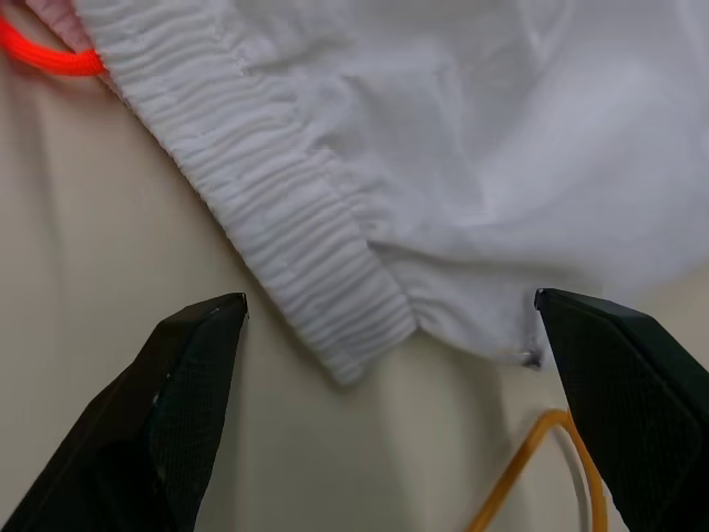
The actual distance between the spot at <536, 305> and the spot at <65, 259> is close to 98 mm.
The depth of the spot at <536, 305> is 93 mm.
The camera sees the spot at <460, 313> at a depth of 101 mm.
The z-distance from the camera to the spot at <460, 300> is 101 mm.
